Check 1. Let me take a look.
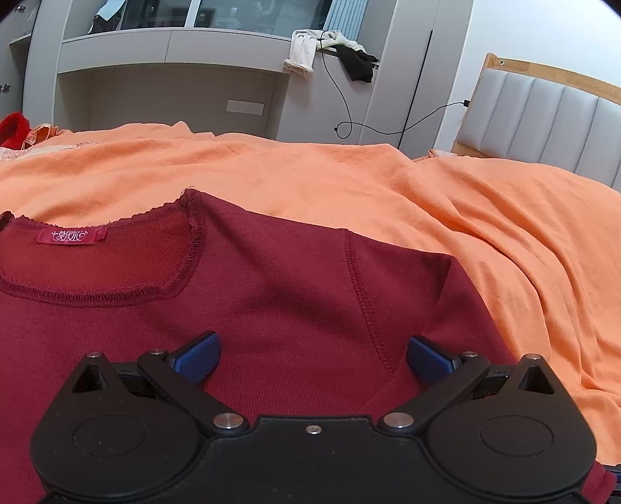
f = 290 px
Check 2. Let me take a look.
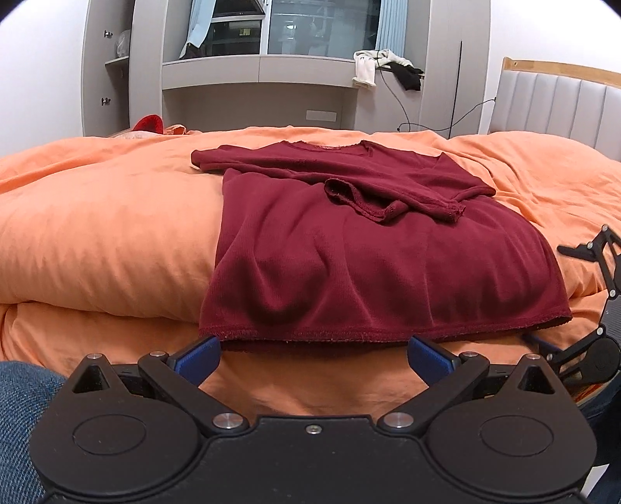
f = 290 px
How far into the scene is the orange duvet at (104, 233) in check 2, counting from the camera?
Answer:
About 19.1 cm
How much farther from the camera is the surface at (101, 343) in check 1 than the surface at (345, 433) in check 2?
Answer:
4.2 cm
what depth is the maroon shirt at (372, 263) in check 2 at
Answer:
About 21.8 cm
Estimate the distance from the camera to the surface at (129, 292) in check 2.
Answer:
About 19.1 cm
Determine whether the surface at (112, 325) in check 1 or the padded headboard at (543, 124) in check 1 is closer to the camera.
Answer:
The surface at (112, 325) in check 1
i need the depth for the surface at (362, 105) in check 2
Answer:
About 176.2 cm
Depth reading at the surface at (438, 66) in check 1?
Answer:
About 137.4 cm
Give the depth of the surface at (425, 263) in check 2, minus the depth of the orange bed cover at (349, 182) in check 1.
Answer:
-12.2 cm
